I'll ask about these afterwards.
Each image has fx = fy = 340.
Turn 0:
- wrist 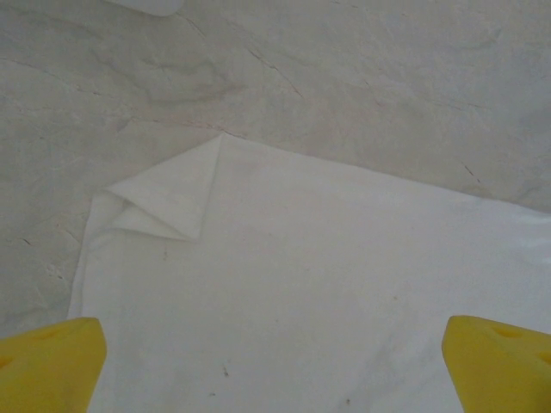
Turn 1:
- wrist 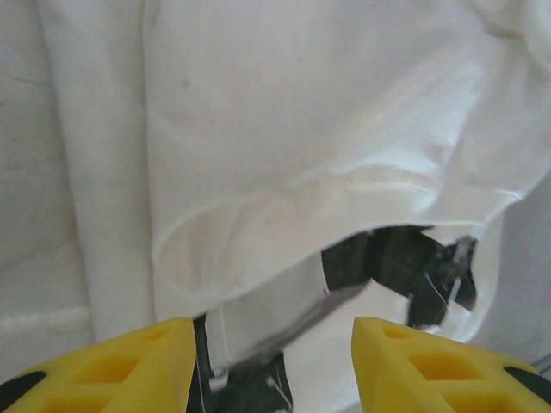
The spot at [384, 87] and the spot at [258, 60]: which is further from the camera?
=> Probably the spot at [384, 87].
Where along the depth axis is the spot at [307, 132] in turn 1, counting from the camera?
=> 16.2 centimetres from the camera.
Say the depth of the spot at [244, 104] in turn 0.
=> It's roughly 23.4 centimetres from the lens.
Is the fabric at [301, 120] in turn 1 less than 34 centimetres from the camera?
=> yes
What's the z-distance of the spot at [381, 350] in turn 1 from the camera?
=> The spot at [381, 350] in turn 1 sits about 7.1 centimetres away.
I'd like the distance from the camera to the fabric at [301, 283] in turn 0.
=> Estimated at 22.3 centimetres.
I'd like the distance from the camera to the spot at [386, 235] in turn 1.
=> That's 17.7 centimetres.
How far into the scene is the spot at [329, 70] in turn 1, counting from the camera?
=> Close to 16.2 centimetres.
